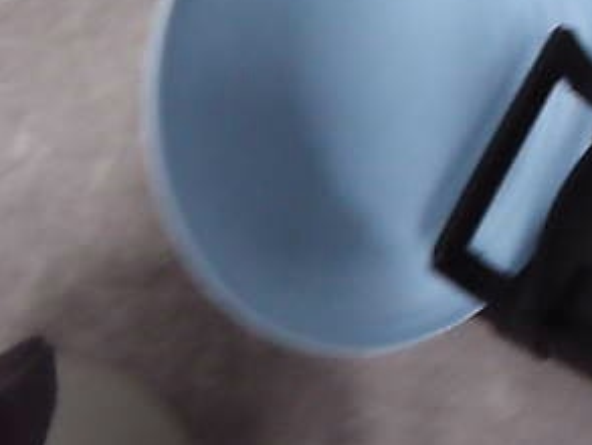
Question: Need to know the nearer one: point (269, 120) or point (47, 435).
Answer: Point (47, 435).

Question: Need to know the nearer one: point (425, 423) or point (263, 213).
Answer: Point (263, 213).

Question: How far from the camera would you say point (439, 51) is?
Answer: 0.354 m.

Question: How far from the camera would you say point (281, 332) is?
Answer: 0.329 m.

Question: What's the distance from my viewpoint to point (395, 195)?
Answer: 0.363 m.

